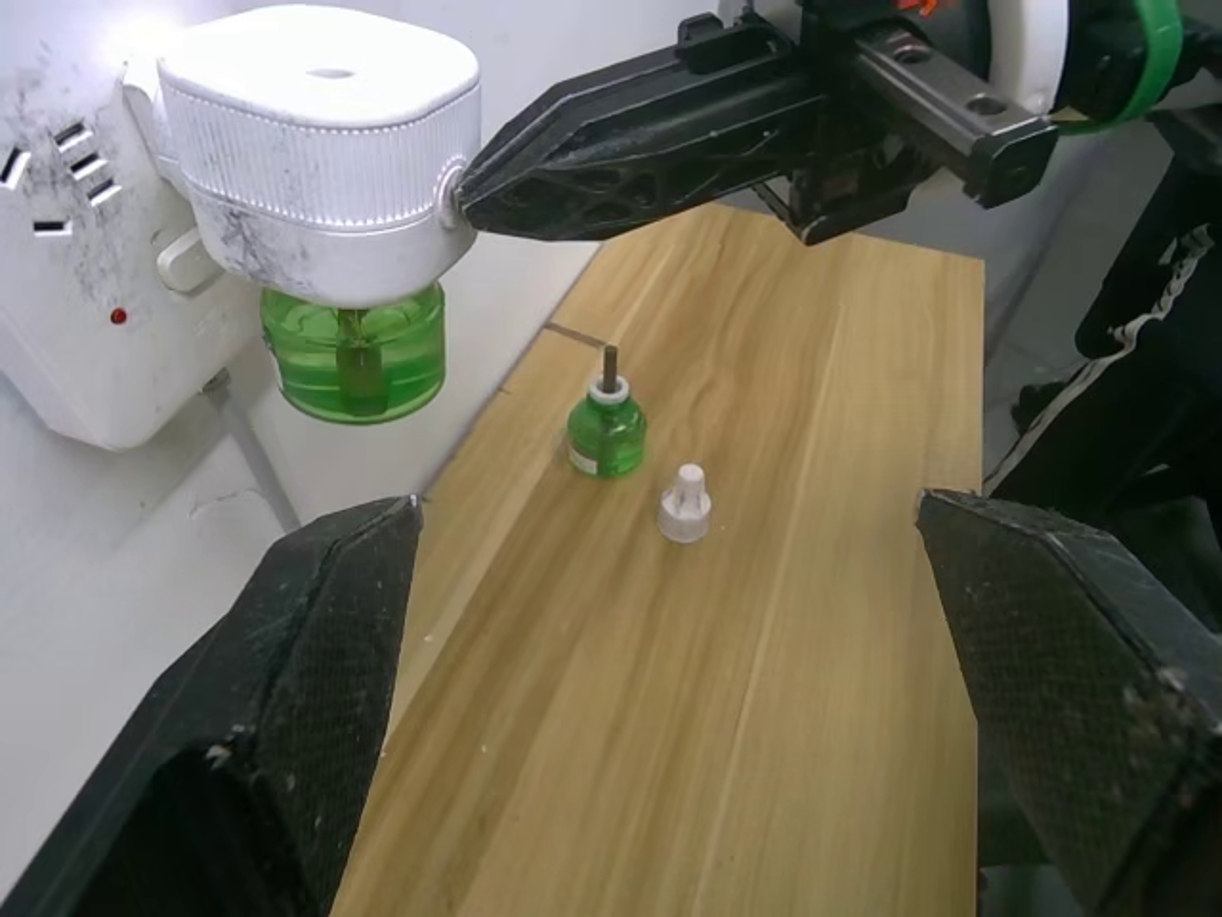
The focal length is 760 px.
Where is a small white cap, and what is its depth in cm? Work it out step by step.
Pixel: (686, 505)
Edge pixels: (659, 503), (711, 503)
Size in the image = 711 - 659 = 52 px
True size: about 2.6 cm
Distance = focal length * true size / size in the image = 760 * 2.6 / 52 = 38.0 cm
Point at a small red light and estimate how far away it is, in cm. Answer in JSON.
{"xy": [121, 318], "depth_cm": 16.9}
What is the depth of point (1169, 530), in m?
0.776
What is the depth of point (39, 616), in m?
0.203
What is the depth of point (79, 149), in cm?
15.0
